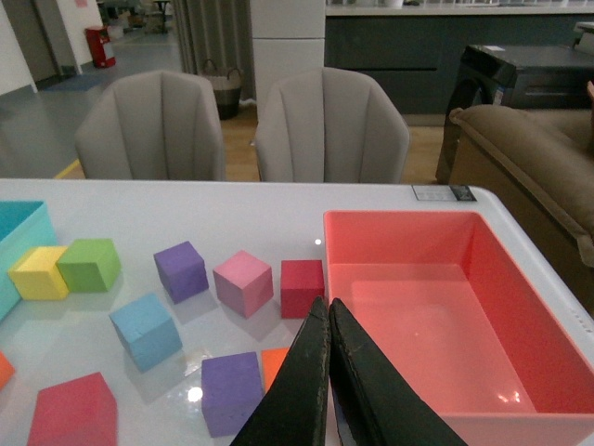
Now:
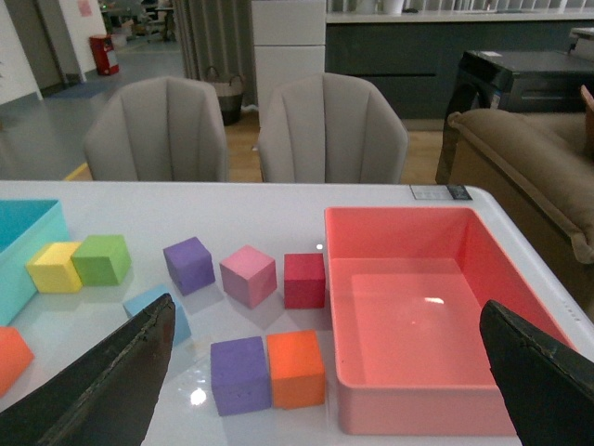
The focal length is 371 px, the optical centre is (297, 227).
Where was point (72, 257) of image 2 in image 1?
[58, 263]
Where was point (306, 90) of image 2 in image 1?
[305, 85]
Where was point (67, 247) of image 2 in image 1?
[52, 252]
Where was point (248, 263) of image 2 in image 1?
[242, 271]
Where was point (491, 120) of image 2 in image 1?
[494, 116]
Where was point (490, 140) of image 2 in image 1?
[493, 138]
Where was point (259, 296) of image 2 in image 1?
[254, 305]
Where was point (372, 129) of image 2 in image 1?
[373, 126]
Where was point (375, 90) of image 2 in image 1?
[376, 85]
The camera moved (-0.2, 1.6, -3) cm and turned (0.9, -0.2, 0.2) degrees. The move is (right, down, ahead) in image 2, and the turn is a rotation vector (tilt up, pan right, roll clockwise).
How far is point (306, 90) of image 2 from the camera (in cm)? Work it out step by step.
In image 1: (305, 85)
Lens distortion: small
With the camera's turn undone = (305, 85) rotated by (-0.9, 0.2, -0.2) degrees = (306, 92)
Shift in y = 92 - 90 = 2 px, too small to triangulate
Estimated depth ≈ 103.7 cm
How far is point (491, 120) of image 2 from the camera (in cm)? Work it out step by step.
In image 1: (494, 116)
Lens distortion: small
With the camera's turn undone = (494, 116) rotated by (-0.9, 0.2, -0.2) degrees = (494, 121)
Shift in x = 494 - 491 = 3 px, too small to triangulate
Estimated depth ≈ 145.7 cm
